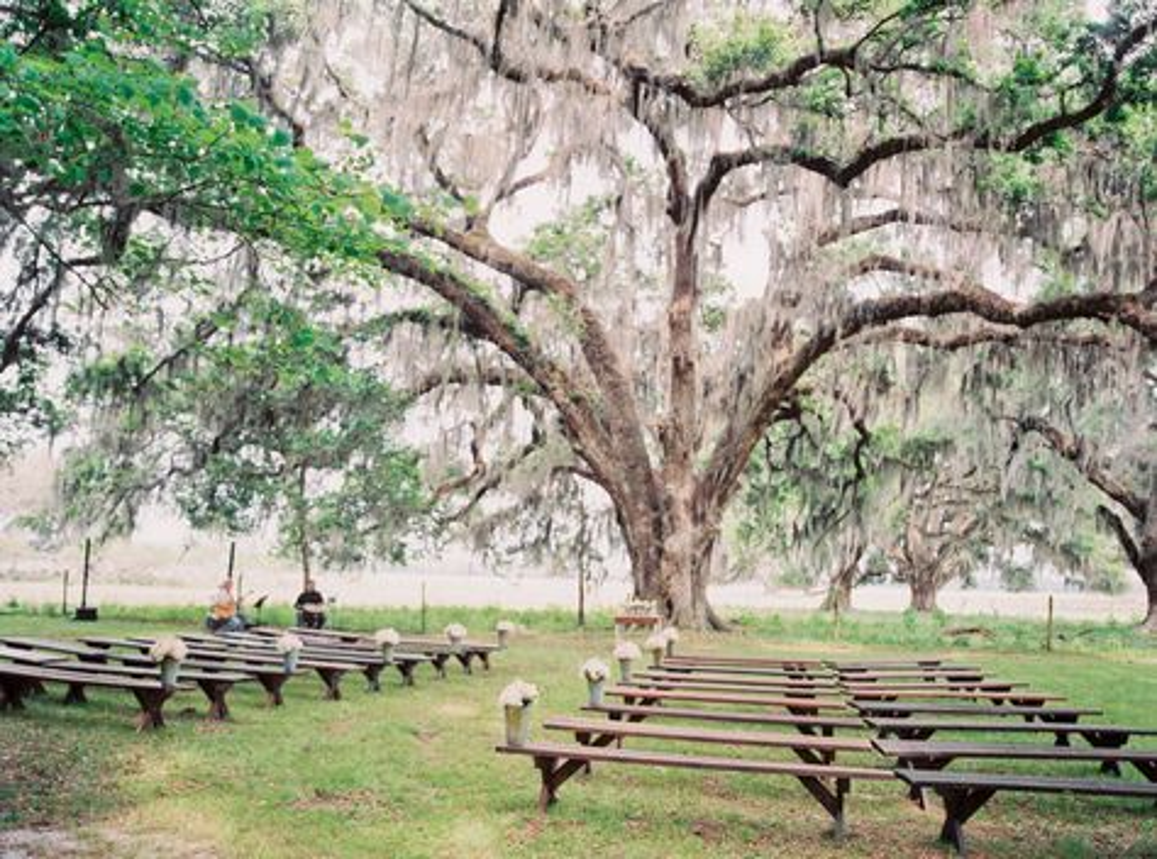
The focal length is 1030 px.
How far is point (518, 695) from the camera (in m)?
5.910
